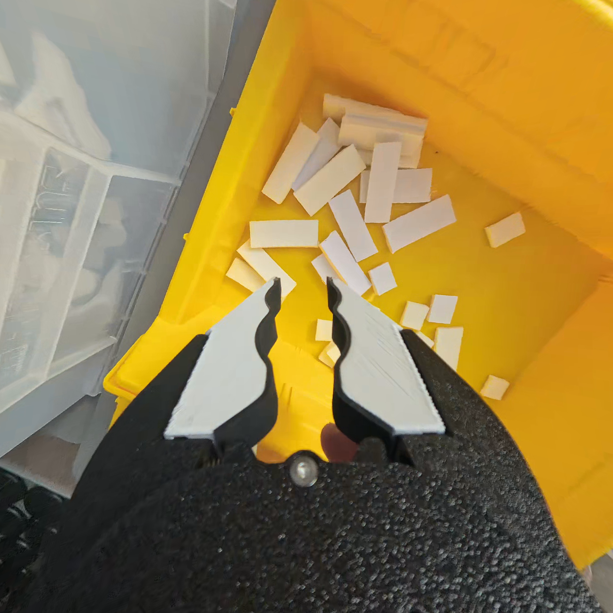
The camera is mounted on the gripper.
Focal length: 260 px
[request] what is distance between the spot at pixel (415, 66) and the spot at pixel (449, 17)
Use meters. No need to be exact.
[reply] 0.03 meters.
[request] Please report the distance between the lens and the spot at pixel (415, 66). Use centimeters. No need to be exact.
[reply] 13 centimeters.
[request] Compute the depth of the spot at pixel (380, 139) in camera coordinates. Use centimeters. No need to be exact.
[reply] 17 centimeters.
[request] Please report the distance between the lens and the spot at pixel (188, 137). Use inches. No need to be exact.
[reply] 8 inches.
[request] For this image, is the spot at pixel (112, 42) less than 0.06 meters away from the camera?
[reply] Nope.
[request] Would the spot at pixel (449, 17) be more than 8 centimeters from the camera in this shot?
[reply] Yep.
